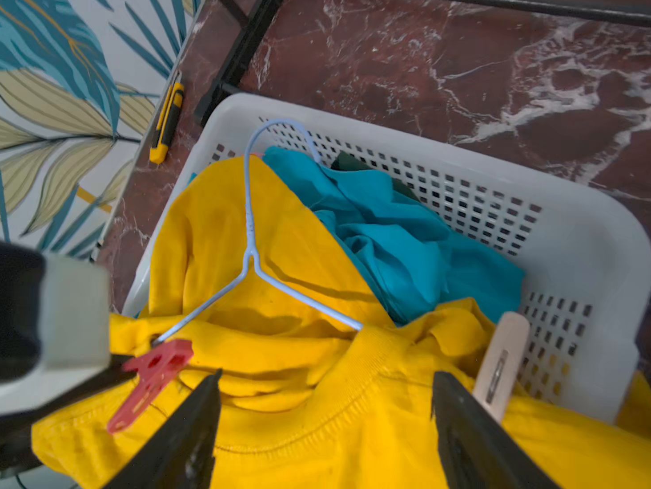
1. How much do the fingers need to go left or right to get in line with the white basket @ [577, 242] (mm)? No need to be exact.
Right by 140 mm
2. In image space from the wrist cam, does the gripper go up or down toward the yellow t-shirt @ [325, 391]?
Down
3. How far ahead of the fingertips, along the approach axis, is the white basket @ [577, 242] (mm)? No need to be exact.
83 mm
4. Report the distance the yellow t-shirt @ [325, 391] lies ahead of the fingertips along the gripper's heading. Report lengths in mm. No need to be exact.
43 mm
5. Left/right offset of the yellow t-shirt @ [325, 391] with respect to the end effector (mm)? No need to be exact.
Left by 1 mm
